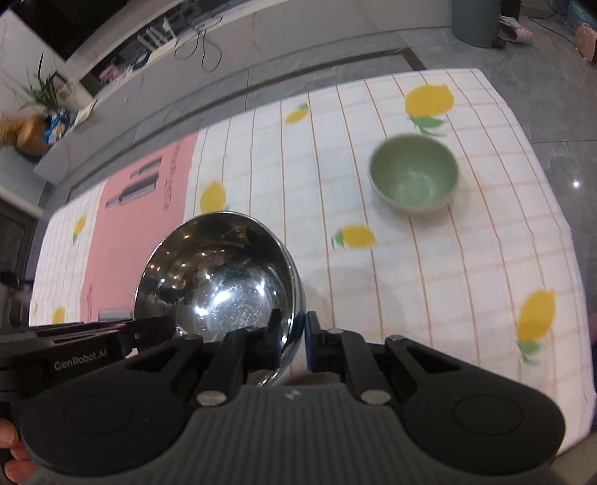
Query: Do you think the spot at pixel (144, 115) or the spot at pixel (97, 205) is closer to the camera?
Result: spot at pixel (97, 205)
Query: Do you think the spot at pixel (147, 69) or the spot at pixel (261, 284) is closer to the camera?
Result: spot at pixel (261, 284)
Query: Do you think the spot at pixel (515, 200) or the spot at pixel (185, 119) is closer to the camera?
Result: spot at pixel (515, 200)
